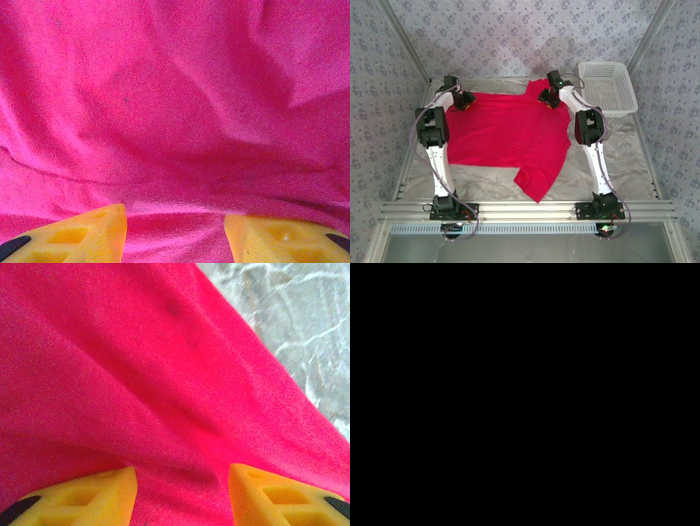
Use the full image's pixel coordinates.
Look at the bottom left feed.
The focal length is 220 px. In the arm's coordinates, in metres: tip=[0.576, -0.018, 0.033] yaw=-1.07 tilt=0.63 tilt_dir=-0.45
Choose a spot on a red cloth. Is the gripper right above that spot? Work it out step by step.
Red cloth: at (136, 372)
Going straight down, the gripper lands at: (172, 469)
Error right in the picture ≈ -0.016 m
Error up in the picture ≈ 0.044 m
Picture right, in the arm's axes = (cos(yaw), sin(yaw)) = (cos(-1.07), sin(-1.07)) = (0.480, -0.877)
Picture up, in the arm's axes = (-sin(yaw), cos(yaw)) = (0.877, 0.480)
Move = error right * picture right + error up * picture up = -0.016 * (0.480, -0.877) + 0.044 * (0.877, 0.480) = (0.031, 0.035) m
Target = tip + move = (0.576, -0.018) + (0.031, 0.035) = (0.607, 0.017) m
Length of the move = sqrt(0.031^2 + 0.035^2) = 0.047 m
Lined up (within 0.02 m)? 0.047 >= 0.02, so no
